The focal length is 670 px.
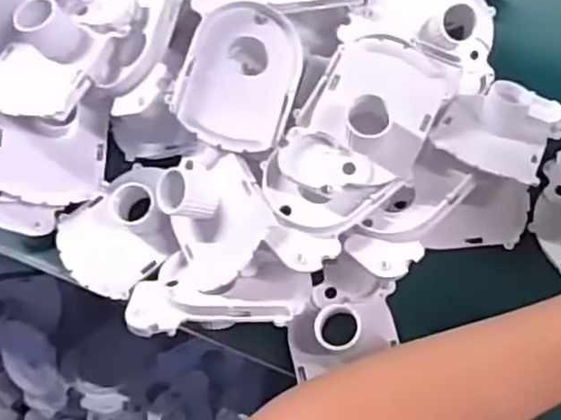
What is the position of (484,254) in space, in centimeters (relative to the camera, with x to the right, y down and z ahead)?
(12.8, 2.8, 41.1)

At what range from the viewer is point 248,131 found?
40.6 centimetres

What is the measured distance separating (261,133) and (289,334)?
0.400ft

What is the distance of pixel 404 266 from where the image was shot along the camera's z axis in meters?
0.375

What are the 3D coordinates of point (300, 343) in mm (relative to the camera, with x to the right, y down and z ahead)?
(13, 81, 409)

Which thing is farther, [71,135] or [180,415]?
[180,415]

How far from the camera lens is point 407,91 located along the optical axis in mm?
391

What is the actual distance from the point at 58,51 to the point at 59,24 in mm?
16

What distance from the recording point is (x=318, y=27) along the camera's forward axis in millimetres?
455

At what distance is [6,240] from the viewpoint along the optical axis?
47.2cm

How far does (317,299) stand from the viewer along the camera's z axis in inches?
16.34

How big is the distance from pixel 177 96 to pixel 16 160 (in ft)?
0.400

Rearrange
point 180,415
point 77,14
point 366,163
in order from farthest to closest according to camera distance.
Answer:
point 180,415 → point 77,14 → point 366,163

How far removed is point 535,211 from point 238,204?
0.185 meters

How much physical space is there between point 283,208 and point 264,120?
5.5 centimetres

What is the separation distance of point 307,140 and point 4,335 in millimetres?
478

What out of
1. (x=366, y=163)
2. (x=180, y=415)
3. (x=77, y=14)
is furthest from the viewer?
(x=180, y=415)

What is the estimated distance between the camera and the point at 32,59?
449 millimetres

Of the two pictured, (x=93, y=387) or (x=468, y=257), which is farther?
(x=93, y=387)

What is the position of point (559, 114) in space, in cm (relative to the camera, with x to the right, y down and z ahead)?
(18.1, -6.3, 42.0)

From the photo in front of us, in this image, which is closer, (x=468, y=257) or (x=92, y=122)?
(x=468, y=257)

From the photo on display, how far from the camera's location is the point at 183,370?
700 mm

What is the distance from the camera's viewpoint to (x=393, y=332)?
15.88 inches
